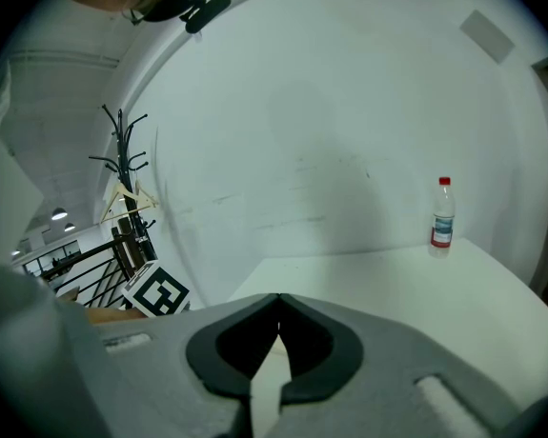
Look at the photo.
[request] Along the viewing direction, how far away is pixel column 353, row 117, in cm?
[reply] 36.5 cm
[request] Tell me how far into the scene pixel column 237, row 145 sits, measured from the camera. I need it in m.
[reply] 0.542 m
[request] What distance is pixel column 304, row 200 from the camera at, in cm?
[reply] 49.9 cm
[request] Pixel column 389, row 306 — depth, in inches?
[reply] 9.1 in
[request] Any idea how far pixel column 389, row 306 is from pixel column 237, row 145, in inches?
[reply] 27.7 in
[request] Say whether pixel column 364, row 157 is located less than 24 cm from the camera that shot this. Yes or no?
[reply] no
